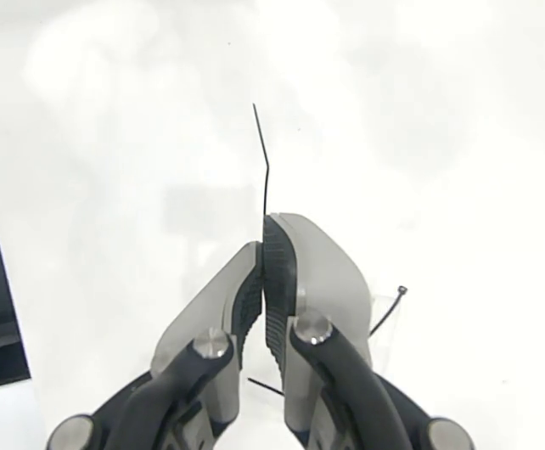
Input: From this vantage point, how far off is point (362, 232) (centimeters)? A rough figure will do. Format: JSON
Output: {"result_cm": 27}
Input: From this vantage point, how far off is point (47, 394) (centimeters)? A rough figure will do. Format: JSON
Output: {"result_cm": 26}
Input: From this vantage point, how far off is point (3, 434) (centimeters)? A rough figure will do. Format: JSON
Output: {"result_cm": 58}
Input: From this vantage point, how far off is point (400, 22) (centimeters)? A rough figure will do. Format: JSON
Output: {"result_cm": 28}
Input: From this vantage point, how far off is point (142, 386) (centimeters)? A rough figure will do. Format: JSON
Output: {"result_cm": 8}
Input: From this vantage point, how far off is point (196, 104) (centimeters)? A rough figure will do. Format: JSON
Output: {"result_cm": 27}
